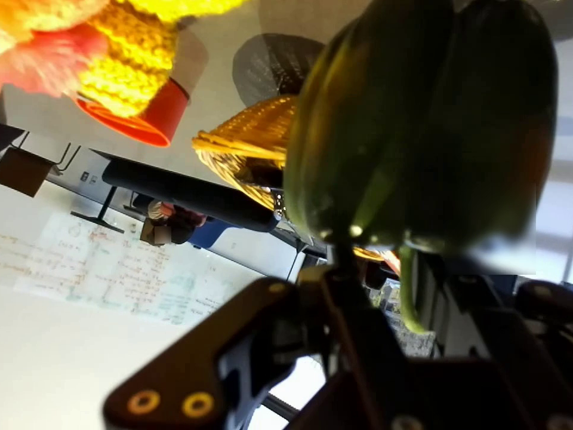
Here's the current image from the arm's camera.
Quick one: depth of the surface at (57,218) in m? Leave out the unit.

4.36

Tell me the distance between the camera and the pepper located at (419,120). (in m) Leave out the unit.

0.12

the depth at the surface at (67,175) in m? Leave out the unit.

4.40

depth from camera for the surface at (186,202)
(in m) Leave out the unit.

2.43

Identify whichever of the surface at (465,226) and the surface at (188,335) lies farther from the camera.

surface at (465,226)

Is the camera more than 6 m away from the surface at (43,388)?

No

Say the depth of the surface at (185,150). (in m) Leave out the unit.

0.61

